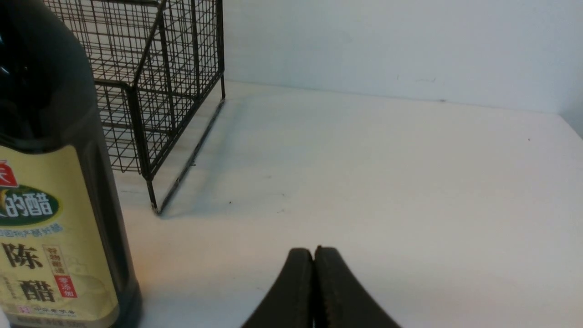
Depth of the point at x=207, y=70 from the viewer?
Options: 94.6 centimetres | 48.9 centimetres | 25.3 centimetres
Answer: 48.9 centimetres
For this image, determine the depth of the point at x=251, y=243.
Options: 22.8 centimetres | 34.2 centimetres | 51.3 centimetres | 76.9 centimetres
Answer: 34.2 centimetres
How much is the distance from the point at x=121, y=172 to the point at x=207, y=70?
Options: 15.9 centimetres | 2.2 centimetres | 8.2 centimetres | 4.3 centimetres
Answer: 15.9 centimetres
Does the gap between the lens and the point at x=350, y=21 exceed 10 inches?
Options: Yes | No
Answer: Yes
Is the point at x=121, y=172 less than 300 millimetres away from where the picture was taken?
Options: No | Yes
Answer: No
